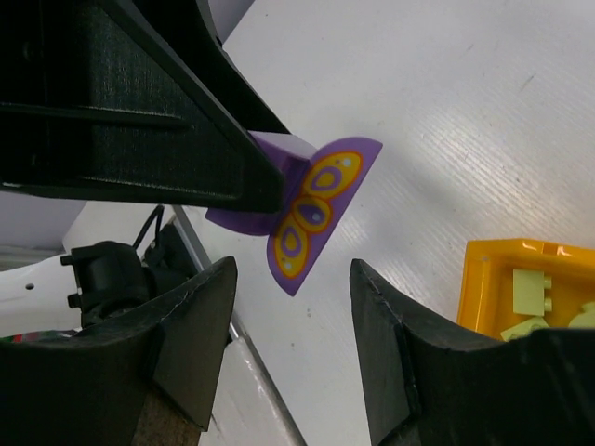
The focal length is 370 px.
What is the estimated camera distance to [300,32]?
460mm

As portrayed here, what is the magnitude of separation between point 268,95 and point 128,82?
390 mm

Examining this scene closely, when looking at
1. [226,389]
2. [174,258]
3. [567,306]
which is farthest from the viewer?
[174,258]

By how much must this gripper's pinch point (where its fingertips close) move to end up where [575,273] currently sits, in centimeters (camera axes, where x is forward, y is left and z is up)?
(8.8, -18.3, -1.6)

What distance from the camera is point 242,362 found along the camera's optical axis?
1.398ft

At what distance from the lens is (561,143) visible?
288 mm

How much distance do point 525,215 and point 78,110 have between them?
0.31 m

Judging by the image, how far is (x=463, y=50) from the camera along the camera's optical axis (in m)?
0.34

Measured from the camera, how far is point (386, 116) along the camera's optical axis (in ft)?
1.23

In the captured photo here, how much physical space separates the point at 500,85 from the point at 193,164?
1.027 feet

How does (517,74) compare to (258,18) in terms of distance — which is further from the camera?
(258,18)

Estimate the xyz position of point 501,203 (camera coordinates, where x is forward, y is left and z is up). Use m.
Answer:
(0.305, -0.165, 0.014)

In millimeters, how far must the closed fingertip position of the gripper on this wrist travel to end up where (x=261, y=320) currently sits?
295

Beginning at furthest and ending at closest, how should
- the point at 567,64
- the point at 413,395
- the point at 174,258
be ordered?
the point at 174,258
the point at 567,64
the point at 413,395

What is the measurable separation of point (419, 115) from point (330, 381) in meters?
0.28

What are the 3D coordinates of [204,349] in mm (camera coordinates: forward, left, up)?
(110, 31, -39)

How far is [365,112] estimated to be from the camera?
390mm

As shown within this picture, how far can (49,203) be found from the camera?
2.066 ft

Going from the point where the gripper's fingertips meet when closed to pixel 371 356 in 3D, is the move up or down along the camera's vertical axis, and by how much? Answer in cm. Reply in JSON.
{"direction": "down", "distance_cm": 2.1}

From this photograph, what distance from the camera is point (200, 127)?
0.345ft

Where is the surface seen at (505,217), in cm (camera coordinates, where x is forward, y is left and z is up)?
(30.2, -16.7, 0.3)

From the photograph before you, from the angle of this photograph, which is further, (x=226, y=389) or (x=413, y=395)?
(x=226, y=389)

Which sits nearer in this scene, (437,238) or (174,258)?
(437,238)

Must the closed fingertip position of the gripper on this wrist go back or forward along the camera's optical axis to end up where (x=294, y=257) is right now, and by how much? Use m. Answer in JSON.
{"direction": "back", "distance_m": 0.018}

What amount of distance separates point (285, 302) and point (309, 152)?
0.30 meters

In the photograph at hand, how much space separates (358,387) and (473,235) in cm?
17.9

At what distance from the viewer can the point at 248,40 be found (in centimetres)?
51.2
